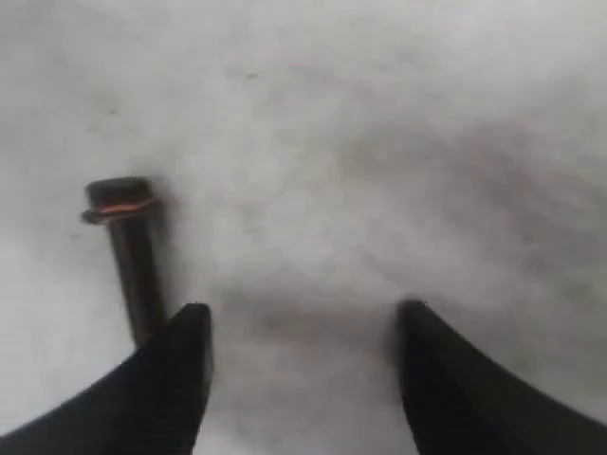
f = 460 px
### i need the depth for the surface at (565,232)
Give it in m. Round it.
0.11 m.

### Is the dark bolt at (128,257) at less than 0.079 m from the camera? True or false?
False.

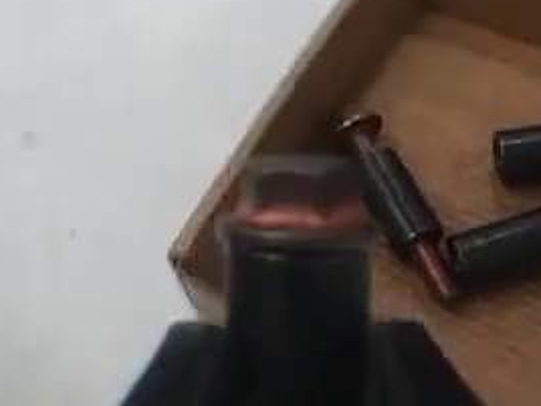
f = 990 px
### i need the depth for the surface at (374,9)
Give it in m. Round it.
0.35 m.

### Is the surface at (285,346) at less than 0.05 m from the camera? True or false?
False.

